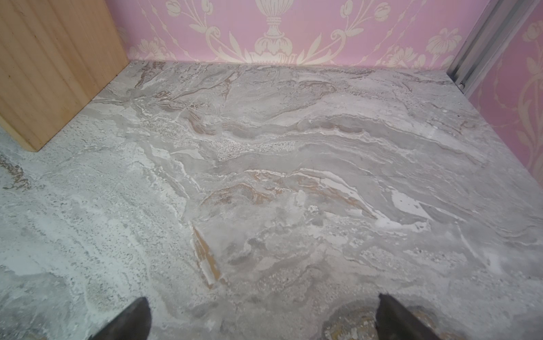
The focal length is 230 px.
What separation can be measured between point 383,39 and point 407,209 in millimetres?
298

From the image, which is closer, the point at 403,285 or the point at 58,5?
the point at 403,285

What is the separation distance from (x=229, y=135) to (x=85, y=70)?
0.699 ft

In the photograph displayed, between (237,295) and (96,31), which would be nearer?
(237,295)

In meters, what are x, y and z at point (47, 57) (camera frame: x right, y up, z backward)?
(-0.248, 0.116, -0.247)

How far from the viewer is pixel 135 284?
16.7cm

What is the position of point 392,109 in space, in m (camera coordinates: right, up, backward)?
(0.160, 0.075, -0.317)

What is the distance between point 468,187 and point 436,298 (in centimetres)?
12.3

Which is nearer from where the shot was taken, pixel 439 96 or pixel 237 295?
pixel 237 295

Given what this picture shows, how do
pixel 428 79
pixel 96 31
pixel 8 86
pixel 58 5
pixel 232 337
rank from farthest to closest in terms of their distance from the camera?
pixel 428 79
pixel 96 31
pixel 58 5
pixel 8 86
pixel 232 337

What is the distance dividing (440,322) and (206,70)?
1.286 ft

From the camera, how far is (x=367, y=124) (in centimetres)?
29.6

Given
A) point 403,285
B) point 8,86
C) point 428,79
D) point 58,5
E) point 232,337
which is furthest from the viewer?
point 428,79

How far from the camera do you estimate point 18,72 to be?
222mm

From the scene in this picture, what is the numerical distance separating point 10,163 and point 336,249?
1.126 feet

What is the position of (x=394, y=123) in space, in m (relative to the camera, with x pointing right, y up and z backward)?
(0.153, 0.053, -0.298)

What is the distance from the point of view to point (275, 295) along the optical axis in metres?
0.17

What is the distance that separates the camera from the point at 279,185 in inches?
9.04

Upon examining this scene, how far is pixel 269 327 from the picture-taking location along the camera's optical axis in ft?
0.51

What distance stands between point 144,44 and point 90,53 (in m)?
0.12

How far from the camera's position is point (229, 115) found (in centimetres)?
29.9

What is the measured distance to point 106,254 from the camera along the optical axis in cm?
18.0

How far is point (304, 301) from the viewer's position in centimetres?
16.5
